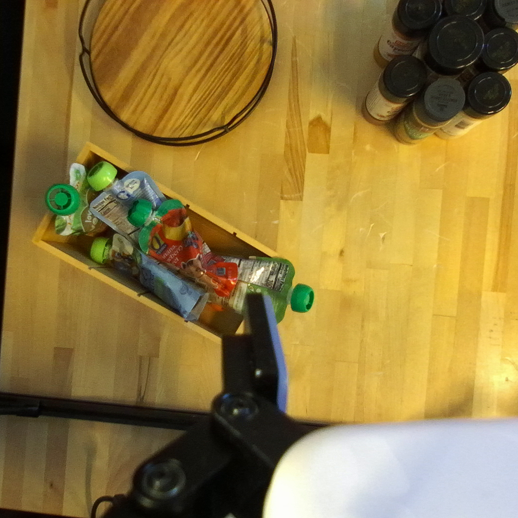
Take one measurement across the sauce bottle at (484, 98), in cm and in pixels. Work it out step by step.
Physical span ≈ 8.2 cm
Edges: (460, 135), (501, 74)
Apparent span = sqrt((501 - 460)^2 + (135 - 74)^2) = 73 px
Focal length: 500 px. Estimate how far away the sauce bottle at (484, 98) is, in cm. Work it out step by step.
Depth = focal length * physical span / apparent span = 500 * 8.2 / 73 = 56.2 cm
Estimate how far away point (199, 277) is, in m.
0.557
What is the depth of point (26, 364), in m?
0.678
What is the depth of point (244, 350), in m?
0.126
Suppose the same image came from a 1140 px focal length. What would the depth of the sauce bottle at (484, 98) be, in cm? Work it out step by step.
Depth = focal length * physical span / apparent span = 1140 * 8.2 / 73 = 128.1 cm
